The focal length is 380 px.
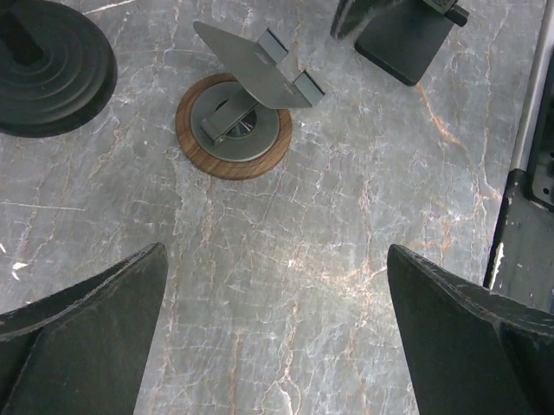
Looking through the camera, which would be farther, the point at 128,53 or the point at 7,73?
the point at 128,53

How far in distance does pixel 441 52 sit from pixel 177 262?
0.320 meters

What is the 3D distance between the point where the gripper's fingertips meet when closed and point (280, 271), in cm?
13.9

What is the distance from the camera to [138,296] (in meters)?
0.119

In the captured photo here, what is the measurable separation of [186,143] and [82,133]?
0.079m

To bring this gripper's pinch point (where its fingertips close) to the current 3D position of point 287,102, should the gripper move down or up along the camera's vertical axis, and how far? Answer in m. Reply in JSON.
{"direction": "up", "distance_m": 0.092}

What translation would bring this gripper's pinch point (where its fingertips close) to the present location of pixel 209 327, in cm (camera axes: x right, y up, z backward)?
(-4.9, -6.6, -11.7)

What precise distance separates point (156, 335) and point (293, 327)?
97 mm

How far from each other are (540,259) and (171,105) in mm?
344

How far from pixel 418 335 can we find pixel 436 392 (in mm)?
17

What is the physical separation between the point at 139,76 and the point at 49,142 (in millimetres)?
86

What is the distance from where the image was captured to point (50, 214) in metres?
0.269

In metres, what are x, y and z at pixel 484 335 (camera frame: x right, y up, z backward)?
(0.044, -0.027, -0.078)

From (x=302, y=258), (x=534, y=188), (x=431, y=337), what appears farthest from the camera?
(x=534, y=188)

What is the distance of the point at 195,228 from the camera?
0.283m

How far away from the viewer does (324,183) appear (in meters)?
0.310

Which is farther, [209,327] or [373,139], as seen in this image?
[373,139]

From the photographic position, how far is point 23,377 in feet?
0.219

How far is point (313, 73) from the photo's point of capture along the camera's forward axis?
1.104 feet

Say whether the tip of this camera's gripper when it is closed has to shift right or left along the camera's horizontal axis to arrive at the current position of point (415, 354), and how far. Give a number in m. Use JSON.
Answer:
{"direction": "right", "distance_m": 0.043}

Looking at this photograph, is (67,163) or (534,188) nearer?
(67,163)

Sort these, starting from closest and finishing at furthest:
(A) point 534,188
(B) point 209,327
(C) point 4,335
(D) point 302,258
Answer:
(C) point 4,335 < (B) point 209,327 < (D) point 302,258 < (A) point 534,188

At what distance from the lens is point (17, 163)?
0.899 ft

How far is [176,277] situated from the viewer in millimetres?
271

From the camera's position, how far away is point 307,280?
287 mm

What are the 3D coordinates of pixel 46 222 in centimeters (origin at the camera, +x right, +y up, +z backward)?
(-16.3, -1.1, -26.7)

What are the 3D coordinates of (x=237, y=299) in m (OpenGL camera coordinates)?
(-0.029, -0.068, -0.275)
